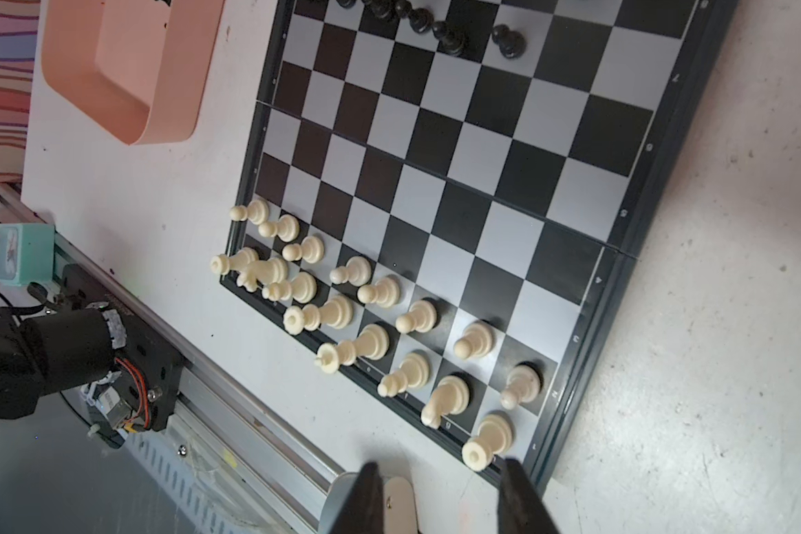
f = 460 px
Prompt: In what sideways direction, relative to this photo, does the black pawn at pixel 507,38 have to be moved to line up with the gripper?
Response: left

Prompt: Is the black chessman at pixel 452,41 left or right of the fingertips from this viewpoint?
Response: right

Prompt: I need the gripper to get away from the black chessman at pixel 452,41. In the image, should it go down or up?
Response: down

